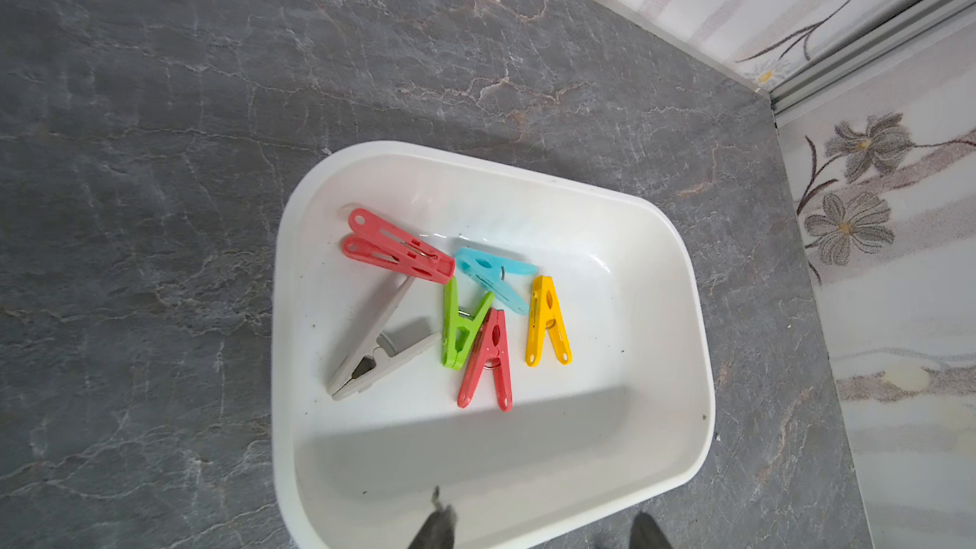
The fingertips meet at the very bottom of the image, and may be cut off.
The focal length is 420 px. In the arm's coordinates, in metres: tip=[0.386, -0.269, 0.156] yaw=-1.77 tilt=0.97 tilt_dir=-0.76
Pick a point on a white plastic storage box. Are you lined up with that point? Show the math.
White plastic storage box: at (654, 309)
Spot straight below the gripper: (363, 478)
Offset right in the picture ≈ 0.171 m
Offset up in the picture ≈ 0.094 m
Picture right, in the arm's axes = (cos(yaw), sin(yaw)) = (cos(-1.77), sin(-1.77)) = (-0.198, -0.980)
Picture up, in the arm's axes = (-sin(yaw), cos(yaw)) = (0.980, -0.198)
Move = offset right × picture right + offset up × picture up = 0.171 × (-0.198, -0.980) + 0.094 × (0.980, -0.198) = (0.058, -0.186) m
Goal = tip + move = (0.386, -0.269) + (0.058, -0.186) = (0.444, -0.455) m
Length of the move = √(0.058² + (-0.186)²) = 0.195 m
Lined up (within 0.02 m)? 0.195 ≥ 0.02, so no
